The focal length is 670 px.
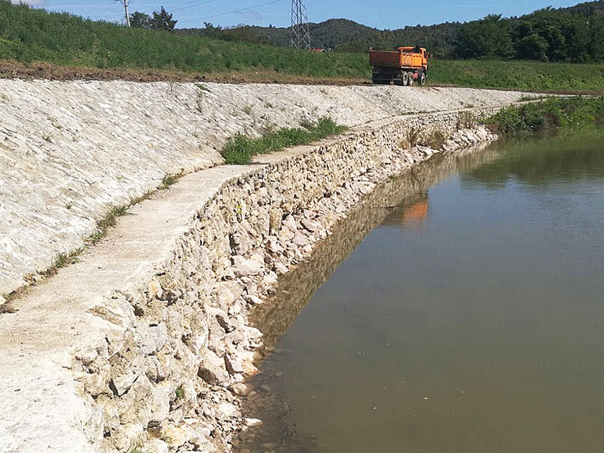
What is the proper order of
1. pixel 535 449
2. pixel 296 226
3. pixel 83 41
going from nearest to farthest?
1. pixel 535 449
2. pixel 296 226
3. pixel 83 41

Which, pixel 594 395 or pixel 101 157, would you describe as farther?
pixel 101 157

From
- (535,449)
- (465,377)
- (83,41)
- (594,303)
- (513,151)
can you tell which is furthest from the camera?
(513,151)

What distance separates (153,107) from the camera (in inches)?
590

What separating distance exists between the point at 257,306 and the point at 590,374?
480cm

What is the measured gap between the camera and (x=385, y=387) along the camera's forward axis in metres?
7.68

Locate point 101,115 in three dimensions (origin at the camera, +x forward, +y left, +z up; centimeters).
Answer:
(1284, 374, 208)

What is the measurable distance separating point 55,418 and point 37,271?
2.95m

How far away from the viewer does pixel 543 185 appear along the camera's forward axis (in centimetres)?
2034

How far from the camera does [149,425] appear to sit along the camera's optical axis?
561 cm

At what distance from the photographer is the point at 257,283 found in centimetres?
1084

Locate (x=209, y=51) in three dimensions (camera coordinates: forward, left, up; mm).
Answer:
(33433, 4534, 8631)

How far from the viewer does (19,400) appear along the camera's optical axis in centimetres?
435

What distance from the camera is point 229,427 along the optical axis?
678 centimetres

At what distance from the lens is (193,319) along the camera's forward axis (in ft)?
26.0

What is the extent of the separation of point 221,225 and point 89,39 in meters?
17.0

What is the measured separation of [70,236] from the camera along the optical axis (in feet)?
25.9

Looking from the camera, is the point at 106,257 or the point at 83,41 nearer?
the point at 106,257

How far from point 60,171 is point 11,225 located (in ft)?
7.52

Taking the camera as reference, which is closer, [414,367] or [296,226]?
[414,367]

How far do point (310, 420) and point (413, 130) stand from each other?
862 inches

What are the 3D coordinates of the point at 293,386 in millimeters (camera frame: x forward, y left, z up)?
(7806, 92, -1843)

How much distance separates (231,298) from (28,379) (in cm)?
517
